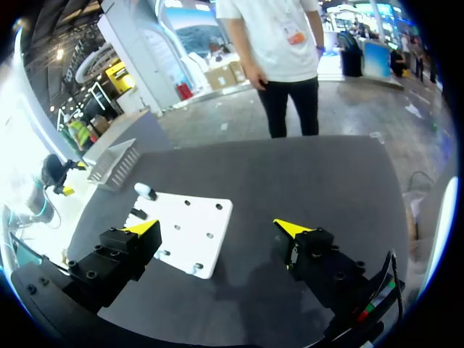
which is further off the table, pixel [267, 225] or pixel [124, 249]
pixel [124, 249]
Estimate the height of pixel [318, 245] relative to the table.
169 mm
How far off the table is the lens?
257 mm
